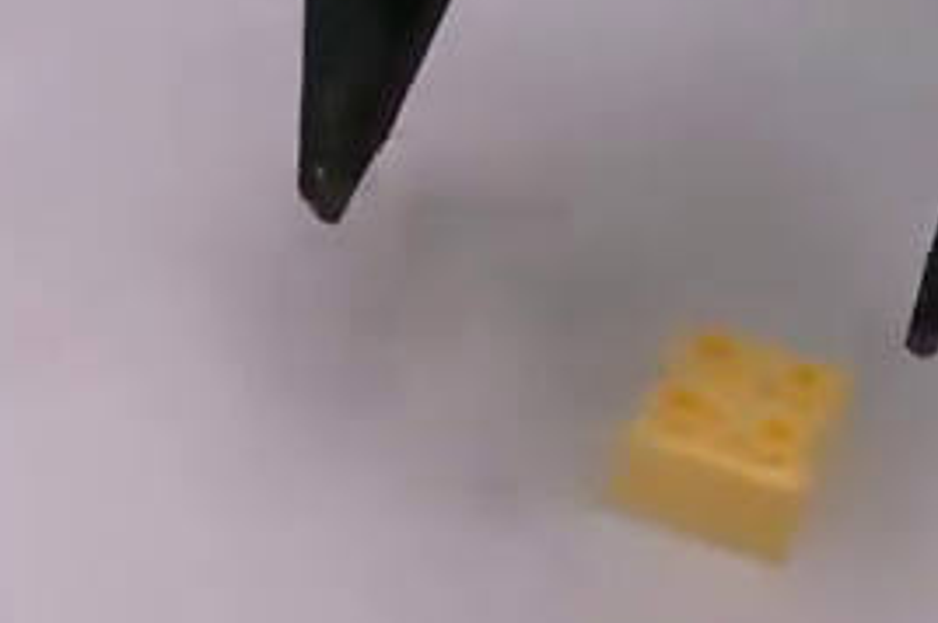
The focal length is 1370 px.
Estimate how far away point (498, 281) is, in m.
0.310
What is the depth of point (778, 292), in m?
0.303
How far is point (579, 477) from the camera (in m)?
0.264
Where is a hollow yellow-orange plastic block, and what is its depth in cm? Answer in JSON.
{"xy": [719, 456], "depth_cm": 24.0}
